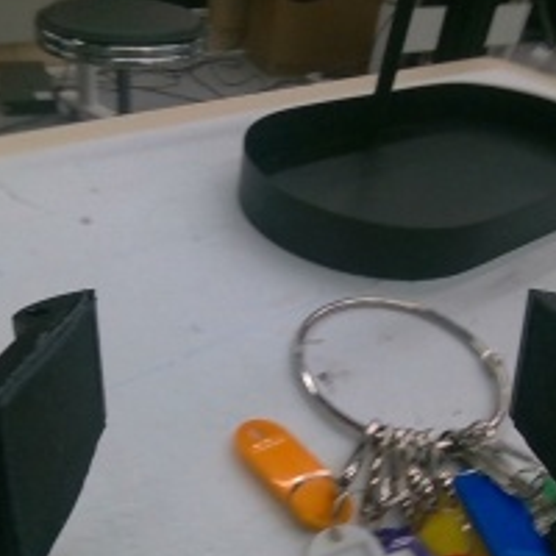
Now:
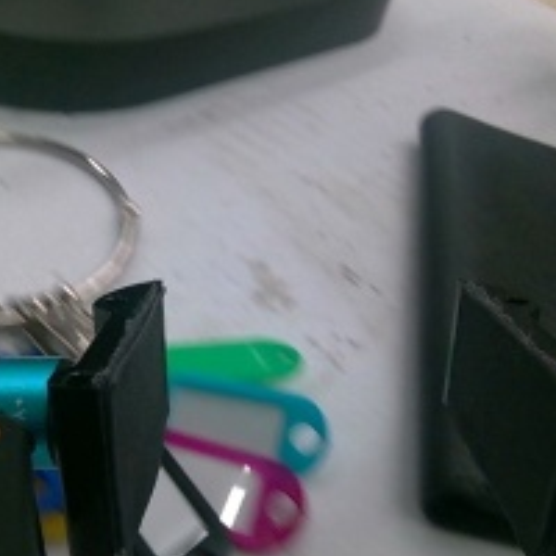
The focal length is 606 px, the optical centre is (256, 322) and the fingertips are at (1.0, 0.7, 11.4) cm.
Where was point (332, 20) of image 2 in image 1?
out of view
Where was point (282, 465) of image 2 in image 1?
out of view
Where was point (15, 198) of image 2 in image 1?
[399, 348]
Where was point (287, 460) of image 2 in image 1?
out of view
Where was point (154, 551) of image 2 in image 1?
out of view
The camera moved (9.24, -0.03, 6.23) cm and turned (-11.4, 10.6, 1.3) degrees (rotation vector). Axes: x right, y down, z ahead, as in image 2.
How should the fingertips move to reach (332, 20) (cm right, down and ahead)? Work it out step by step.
Same point in image 1: out of view, so can't triangulate
Estimated depth ~ 30.4 cm
Right of the camera ~ 3.8 cm
Down from the camera ~ -15.3 cm
Offset = (right, down, depth) - fingertips = (3.8, -15.3, 30.4) - (1.0, 0.7, 11.4) = (2.8, -16.0, 19.0) cm
Between the fingers? no
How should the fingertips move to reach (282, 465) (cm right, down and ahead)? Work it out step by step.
Same point in image 1: out of view, so can't triangulate
Estimated depth ~ 14.6 cm
Right of the camera = (x - centre x) * depth / focal length = (282 - 256) * 14.6 / 606 = 0.6 cm
Down from the camera = (y - centre y) * depth / focal length = (465 - 322) * 14.6 / 606 = 3.4 cm
Offset = (right, down, depth) - fingertips = (0.6, 3.4, 14.6) - (1.0, 0.7, 11.4) = (-0.4, 2.7, 3.2) cm
Between the fingers? no
